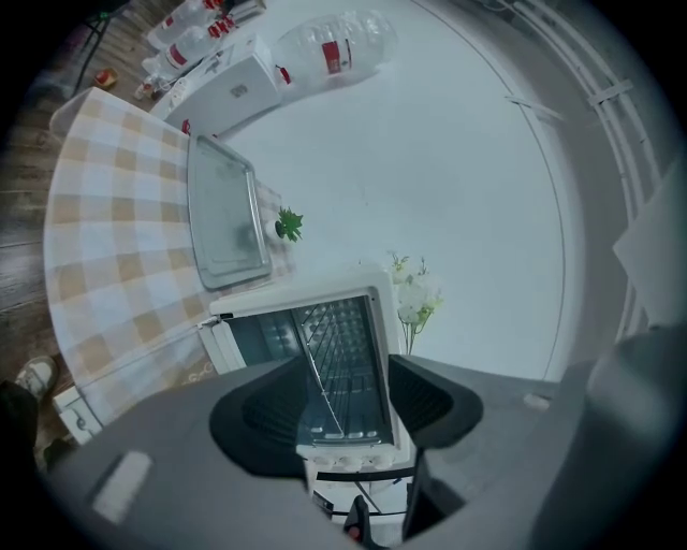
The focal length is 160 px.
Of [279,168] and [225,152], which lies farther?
[279,168]

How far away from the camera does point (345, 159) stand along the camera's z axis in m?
0.520

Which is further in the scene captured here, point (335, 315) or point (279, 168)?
point (279, 168)

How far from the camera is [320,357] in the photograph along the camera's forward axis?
0.456 meters

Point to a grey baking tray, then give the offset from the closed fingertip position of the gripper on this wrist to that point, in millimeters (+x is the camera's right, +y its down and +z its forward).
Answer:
[225,215], offset (-246, -176, 163)

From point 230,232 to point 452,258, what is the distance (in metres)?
0.679

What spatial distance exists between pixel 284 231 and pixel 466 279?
2.153 feet

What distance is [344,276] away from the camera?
163mm

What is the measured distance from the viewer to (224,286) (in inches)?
9.80

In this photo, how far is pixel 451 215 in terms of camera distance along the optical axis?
0.513 m

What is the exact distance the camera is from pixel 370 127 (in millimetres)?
491

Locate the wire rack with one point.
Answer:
(337, 356)

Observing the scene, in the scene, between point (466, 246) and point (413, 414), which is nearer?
point (413, 414)

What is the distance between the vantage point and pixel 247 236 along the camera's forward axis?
337mm

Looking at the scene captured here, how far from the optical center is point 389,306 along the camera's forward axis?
0.541 ft

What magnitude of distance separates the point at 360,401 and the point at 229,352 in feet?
1.081

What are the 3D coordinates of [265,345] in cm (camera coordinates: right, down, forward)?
(-16.1, 14.2, 29.9)

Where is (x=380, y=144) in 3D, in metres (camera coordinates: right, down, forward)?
(0.136, -0.493, 0.500)

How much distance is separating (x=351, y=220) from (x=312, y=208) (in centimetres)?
14.7
